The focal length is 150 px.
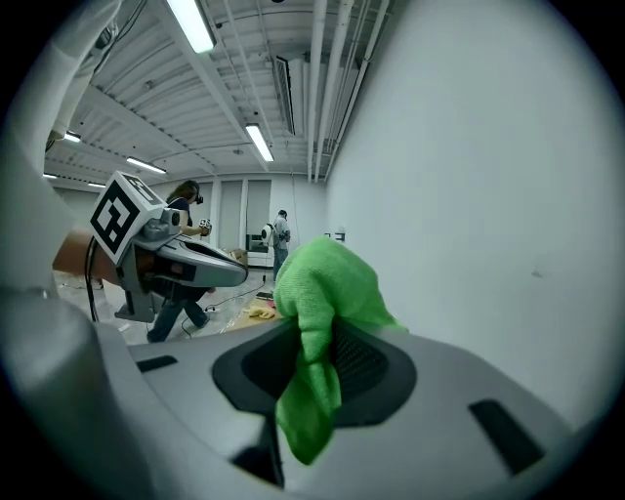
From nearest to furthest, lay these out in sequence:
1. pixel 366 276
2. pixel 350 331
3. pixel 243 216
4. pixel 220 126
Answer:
1. pixel 350 331
2. pixel 366 276
3. pixel 220 126
4. pixel 243 216

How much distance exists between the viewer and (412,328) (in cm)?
49.1

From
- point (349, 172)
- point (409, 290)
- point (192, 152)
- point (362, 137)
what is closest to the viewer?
point (409, 290)

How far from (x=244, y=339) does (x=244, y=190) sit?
4.46m

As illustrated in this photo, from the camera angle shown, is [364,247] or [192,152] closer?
[364,247]

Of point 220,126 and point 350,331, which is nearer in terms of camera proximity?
point 350,331

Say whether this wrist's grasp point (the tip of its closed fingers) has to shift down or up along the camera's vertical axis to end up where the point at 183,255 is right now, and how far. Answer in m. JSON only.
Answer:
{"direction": "up", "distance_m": 0.043}

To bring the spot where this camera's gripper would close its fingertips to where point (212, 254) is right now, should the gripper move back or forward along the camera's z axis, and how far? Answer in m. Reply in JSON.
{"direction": "forward", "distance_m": 0.071}

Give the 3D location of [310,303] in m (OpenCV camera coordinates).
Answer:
(-0.004, 0.039, 0.098)

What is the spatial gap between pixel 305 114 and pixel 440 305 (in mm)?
2227

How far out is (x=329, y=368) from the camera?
0.10 m

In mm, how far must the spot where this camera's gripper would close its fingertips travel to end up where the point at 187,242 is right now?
186

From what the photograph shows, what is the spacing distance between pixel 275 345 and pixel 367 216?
43.08 inches

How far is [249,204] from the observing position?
3.80 m

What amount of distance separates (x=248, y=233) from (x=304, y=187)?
1.97m

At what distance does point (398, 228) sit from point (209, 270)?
74.5 centimetres

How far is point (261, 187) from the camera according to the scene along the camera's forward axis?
148.36 inches

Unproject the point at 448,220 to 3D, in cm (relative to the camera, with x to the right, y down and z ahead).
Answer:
(41.6, -8.2, 36.6)

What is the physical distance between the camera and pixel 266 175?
3.70 metres

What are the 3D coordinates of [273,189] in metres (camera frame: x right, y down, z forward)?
(-1.125, -1.513, 3.731)

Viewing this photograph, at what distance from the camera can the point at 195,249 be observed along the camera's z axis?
0.560ft

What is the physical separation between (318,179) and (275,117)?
201.7 centimetres

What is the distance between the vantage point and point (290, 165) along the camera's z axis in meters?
3.47

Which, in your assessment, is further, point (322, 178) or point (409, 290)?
point (322, 178)

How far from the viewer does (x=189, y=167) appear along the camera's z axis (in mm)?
3025

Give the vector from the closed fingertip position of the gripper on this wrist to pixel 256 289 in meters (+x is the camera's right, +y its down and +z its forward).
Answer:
(-1.095, 0.750, 2.454)

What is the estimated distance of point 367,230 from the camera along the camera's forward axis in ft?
3.45
